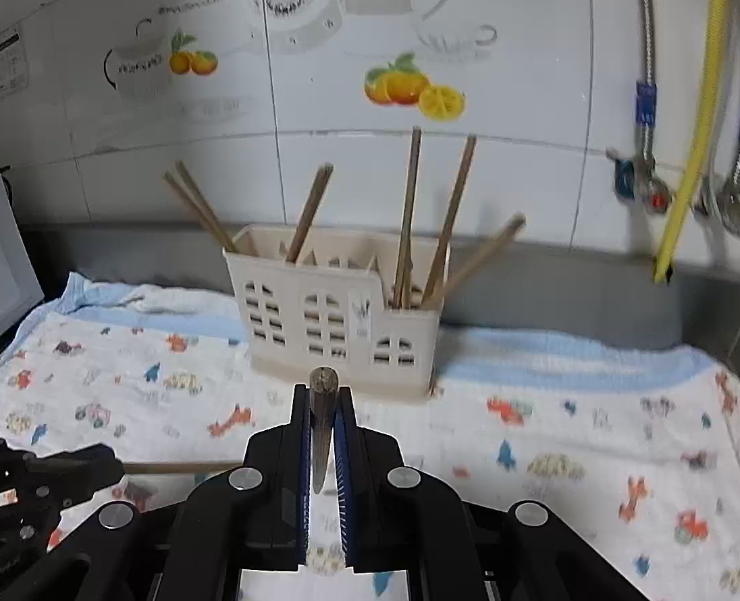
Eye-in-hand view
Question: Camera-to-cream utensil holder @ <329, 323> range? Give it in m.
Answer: About 0.36 meters.

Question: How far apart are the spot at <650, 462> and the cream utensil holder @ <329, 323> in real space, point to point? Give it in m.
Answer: About 0.34 meters.

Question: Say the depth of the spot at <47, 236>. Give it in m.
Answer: About 0.53 meters.

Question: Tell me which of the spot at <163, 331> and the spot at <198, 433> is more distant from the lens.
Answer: The spot at <163, 331>.

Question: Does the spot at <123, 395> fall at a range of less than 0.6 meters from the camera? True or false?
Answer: True.

